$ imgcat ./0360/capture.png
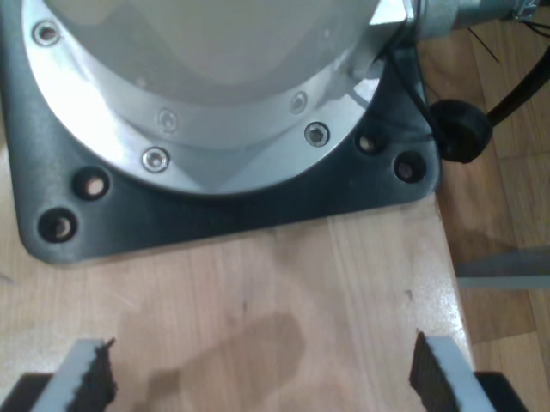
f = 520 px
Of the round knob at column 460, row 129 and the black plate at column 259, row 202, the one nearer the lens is the black plate.
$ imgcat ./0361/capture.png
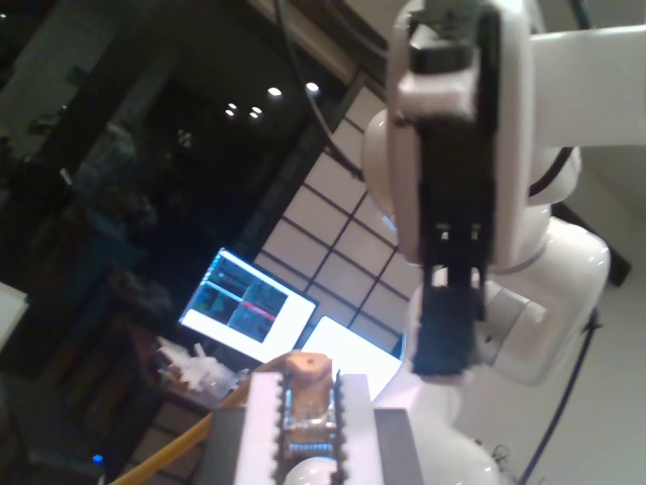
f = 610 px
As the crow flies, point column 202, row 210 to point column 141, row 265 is 12.7 inches.
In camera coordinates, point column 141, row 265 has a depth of 95.1 inches.
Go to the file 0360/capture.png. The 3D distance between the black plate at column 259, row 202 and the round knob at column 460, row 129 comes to 3.3 inches.
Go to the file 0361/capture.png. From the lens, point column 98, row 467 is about 65.8 inches away.
